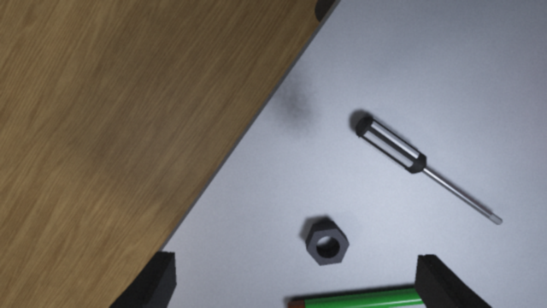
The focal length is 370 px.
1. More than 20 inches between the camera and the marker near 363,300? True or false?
false
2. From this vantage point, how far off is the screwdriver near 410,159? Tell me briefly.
Around 9.3 inches.
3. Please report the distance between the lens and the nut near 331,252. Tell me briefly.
It's about 10.2 inches away.
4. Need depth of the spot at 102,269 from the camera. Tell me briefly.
50.5 inches from the camera.
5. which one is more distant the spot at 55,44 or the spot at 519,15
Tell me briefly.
The spot at 55,44.
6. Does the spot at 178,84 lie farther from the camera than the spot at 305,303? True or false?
true
